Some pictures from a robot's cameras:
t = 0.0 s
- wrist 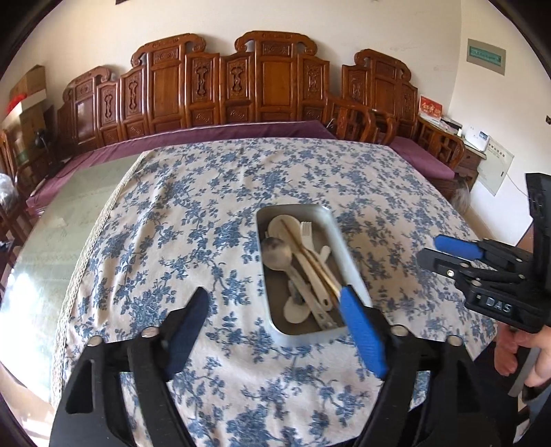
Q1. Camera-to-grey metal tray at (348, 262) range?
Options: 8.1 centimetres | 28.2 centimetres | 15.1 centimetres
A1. 28.2 centimetres

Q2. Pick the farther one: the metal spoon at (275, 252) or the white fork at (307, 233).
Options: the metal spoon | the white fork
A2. the white fork

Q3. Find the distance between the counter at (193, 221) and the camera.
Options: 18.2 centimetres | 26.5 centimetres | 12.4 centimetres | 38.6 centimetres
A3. 38.6 centimetres

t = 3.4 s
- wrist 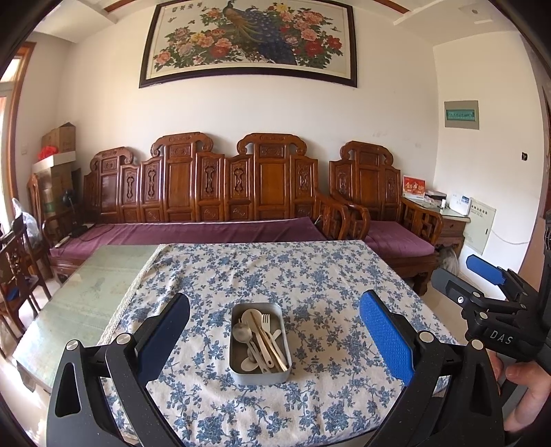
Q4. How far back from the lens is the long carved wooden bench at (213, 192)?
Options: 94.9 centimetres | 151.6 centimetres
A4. 151.6 centimetres

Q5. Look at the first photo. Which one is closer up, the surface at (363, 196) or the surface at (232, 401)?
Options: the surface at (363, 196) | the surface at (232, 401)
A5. the surface at (232, 401)

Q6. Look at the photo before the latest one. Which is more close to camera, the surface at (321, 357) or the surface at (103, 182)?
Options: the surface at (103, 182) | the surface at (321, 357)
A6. the surface at (321, 357)

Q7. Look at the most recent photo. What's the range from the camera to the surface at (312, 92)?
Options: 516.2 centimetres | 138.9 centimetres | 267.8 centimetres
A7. 138.9 centimetres

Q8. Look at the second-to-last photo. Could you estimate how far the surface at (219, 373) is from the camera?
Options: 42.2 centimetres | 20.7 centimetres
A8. 20.7 centimetres

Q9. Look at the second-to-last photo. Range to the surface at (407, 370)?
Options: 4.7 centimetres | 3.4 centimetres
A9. 4.7 centimetres

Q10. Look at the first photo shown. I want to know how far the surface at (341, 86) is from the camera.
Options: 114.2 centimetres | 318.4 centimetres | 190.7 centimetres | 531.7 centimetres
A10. 114.2 centimetres

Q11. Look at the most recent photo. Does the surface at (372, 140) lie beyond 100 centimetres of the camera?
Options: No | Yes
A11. Yes

